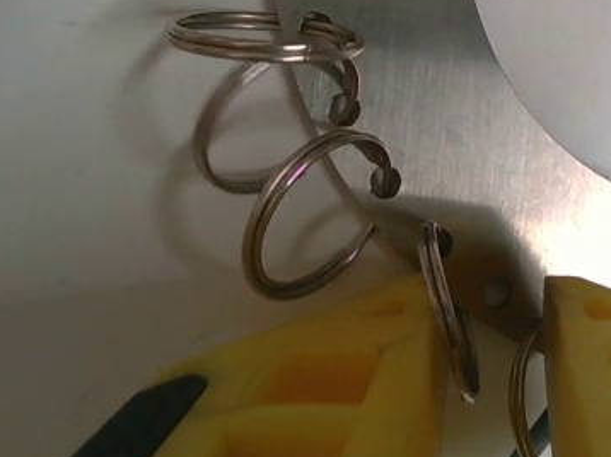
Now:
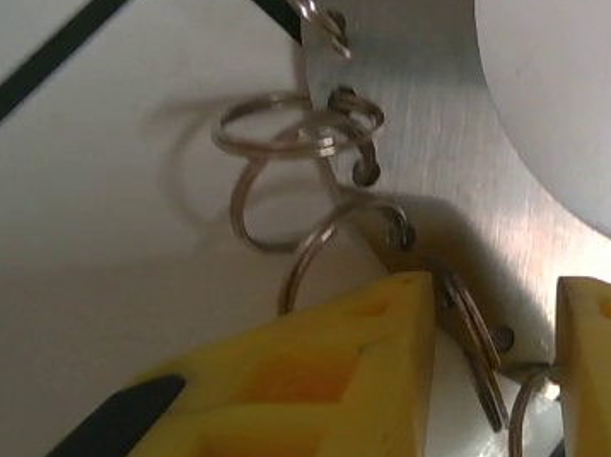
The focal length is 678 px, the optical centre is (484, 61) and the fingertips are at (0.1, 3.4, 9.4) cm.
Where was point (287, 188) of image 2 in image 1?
[258, 124]
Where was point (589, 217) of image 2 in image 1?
[587, 156]
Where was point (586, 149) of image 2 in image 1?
[585, 83]
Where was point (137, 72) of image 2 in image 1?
out of view
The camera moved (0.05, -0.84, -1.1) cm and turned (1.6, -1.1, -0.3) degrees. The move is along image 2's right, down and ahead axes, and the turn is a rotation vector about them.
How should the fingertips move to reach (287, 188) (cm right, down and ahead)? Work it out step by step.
Match in image 1: (258, 124)
Lens distortion: small
Without the rotation = (258, 124) rotated by (-1.6, 1.1, 0.3) degrees = (271, 142)
Shift in y = 142 - 188 = -46 px
Pixels from centre = 142 - 61 = 81 px
Depth = (focal length * move down - pixels from centre * move ahead) / shift = (678 * (-0.84) - 81 * (-1.1)) / (-46) = (-569.52 - (-89.1)) / (-46) = -480.42 / (-46) = 10.4 cm
Right of the camera = (x - centre x) * depth / focal length = (287 - 484) * 10.4 / 678 = -3.0 cm
Down from the camera = (y - centre y) * depth / focal length = (188 - 61) * 10.4 / 678 = 1.9 cm
From the fingertips = (right, down, depth) - fingertips = (-3.0, 1.9, 10.4) - (0.1, 3.4, 9.4) = (-3.1, -1.5, 1.0) cm
Between the fingers? no
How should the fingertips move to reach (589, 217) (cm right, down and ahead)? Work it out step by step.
Match in image 1: (587, 156)
Lens distortion: small
Without the rotation = (587, 156) rotated by (-1.6, 1.1, 0.3) degrees = (600, 176)
Shift in y = 176 - 217 = -41 px
Pixels from centre = 176 - 61 = 115 px
Depth = (focal length * move down - pixels from centre * move ahead) / shift = (678 * (-0.84) - 115 * (-1.1)) / (-41) = (-569.52 - (-126.5)) / (-41) = -443.02 / (-41) = 10.8 cm
Right of the camera = (x - centre x) * depth / focal length = (589 - 484) * 10.8 / 678 = 1.7 cm
Down from the camera = (y - centre y) * depth / focal length = (217 - 61) * 10.8 / 678 = 2.5 cm
From the fingertips = (right, down, depth) - fingertips = (1.7, 2.5, 10.8) - (0.1, 3.4, 9.4) = (1.6, -0.9, 1.4) cm
Between the fingers? no
